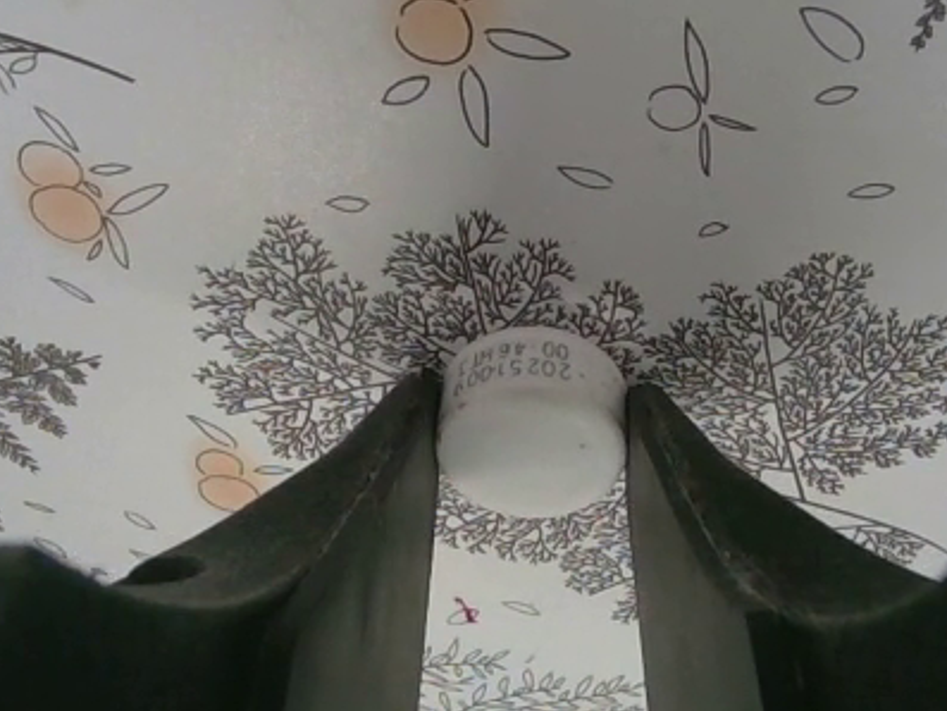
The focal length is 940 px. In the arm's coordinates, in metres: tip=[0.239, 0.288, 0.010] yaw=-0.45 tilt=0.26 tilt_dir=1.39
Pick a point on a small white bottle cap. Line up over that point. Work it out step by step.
Small white bottle cap: pixel (530, 413)
Going straight down, the gripper lands at: (532, 398)
Gap right in the picture ≈ 0.001 m
Gap up in the picture ≈ 0.007 m
Picture right, in the arm's axes = (cos(yaw), sin(yaw)) = (cos(-0.45), sin(-0.45)) = (0.900, -0.435)
Picture up, in the arm's axes = (-sin(yaw), cos(yaw)) = (0.435, 0.900)
Move = gap right × picture right + gap up × picture up = 0.001 × (0.900, -0.435) + 0.007 × (0.435, 0.900) = (0.004, 0.006) m
Goal = tip + move = (0.239, 0.288) + (0.004, 0.006) = (0.243, 0.294) m
Length of the move = √(0.004² + 0.006²) = 0.007 m
Lined up to begin with (within 0.02 m)? 0.007 < 0.02, so yes
